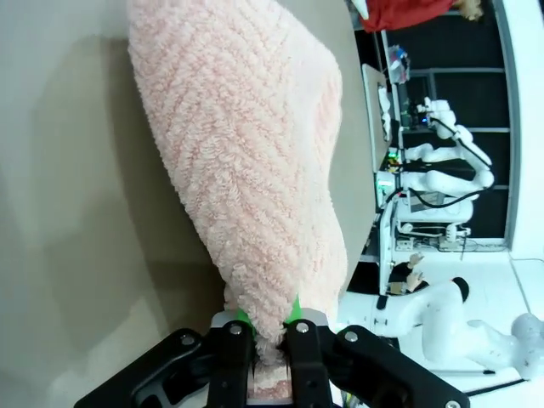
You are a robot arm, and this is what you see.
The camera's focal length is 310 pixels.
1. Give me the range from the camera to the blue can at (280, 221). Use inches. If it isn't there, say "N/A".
N/A
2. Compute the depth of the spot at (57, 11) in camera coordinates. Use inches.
3.6 inches
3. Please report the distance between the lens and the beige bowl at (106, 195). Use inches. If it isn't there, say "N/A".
N/A
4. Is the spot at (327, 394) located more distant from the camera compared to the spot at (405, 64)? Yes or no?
no
